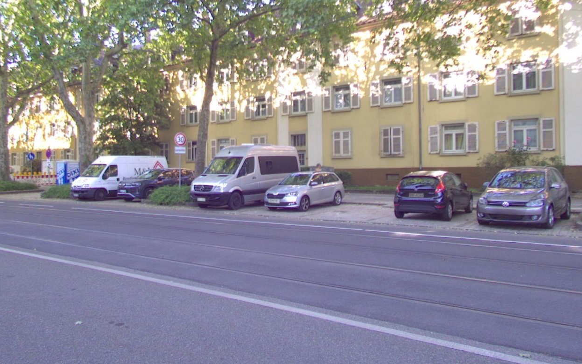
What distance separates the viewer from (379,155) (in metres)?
29.1

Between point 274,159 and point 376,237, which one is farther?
point 274,159

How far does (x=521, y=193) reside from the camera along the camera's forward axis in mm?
12842

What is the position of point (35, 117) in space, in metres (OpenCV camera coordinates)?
(-29.52, -7.18, 51.23)

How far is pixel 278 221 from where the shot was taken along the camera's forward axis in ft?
46.8

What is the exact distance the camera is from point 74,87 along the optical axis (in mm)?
45608

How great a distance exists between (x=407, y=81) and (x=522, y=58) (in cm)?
588

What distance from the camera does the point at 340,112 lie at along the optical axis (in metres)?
30.5

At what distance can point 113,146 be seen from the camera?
35321 mm

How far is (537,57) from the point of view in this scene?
2452 centimetres

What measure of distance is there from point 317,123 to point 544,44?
13290 mm

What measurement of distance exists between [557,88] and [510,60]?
2.62m

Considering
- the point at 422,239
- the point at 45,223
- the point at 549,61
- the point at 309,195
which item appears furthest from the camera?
the point at 549,61

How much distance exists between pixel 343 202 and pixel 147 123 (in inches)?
1012

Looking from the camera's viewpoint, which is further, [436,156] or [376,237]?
[436,156]

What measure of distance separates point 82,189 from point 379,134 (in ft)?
57.4

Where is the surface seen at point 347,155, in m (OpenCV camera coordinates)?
(3.54, -1.65, 30.42)

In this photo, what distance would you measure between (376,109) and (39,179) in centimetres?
3070

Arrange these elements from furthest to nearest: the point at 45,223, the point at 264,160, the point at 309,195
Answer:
the point at 264,160
the point at 309,195
the point at 45,223

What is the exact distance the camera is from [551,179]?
533 inches

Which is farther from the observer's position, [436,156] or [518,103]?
[436,156]

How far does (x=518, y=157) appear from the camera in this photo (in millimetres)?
24835

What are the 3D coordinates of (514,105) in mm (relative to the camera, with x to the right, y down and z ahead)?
(11446, -3886, 25152)
